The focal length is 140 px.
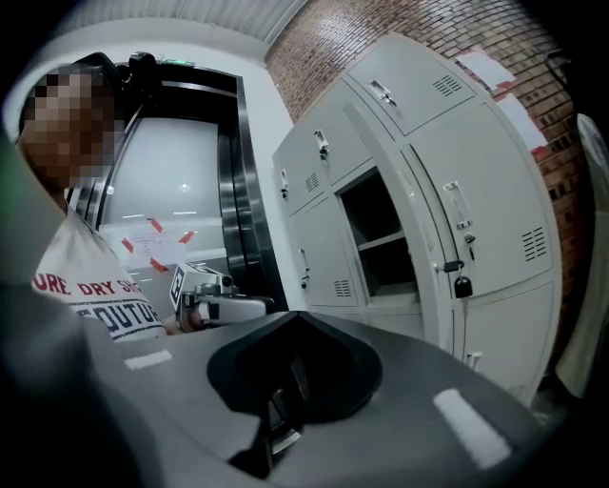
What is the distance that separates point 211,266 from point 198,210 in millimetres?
332

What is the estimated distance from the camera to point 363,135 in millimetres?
171

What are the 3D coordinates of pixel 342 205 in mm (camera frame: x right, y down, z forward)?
(139, -134, 511)

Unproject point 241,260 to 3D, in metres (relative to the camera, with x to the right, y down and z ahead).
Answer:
(-0.358, 0.108, 0.773)

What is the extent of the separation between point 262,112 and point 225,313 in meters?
1.562

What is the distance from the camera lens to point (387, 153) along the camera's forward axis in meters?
0.153

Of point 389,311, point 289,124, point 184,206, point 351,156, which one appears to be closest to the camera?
point 389,311

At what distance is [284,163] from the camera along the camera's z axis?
0.742 m

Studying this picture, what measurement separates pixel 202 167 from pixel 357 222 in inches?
39.57

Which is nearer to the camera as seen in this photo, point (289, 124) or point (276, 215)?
point (276, 215)

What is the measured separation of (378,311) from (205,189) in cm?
107.3

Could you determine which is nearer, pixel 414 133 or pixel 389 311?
pixel 414 133

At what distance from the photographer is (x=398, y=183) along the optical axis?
0.148 m

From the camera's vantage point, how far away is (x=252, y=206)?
0.679 meters

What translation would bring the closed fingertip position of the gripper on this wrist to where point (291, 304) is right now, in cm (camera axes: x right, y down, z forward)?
(-5.5, 25.2, 55.8)

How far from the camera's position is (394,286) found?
21.71 inches

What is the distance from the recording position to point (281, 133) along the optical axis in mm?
1072

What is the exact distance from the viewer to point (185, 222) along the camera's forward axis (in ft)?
2.103

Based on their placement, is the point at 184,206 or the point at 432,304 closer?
the point at 432,304

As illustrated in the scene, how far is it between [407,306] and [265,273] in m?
0.554

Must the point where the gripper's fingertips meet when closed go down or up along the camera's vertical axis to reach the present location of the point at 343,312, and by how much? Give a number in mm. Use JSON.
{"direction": "down", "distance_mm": 223}

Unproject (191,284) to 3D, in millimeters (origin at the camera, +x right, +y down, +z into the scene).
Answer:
(-160, 61, 170)

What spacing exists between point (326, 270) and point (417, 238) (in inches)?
17.87

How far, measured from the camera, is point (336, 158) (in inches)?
19.40

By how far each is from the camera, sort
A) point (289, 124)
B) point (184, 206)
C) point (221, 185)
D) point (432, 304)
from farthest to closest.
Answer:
point (289, 124)
point (221, 185)
point (184, 206)
point (432, 304)

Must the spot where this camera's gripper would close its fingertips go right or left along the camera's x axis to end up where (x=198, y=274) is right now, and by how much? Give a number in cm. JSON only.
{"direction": "left", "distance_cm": 14.8}

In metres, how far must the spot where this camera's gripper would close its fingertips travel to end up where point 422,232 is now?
0.155
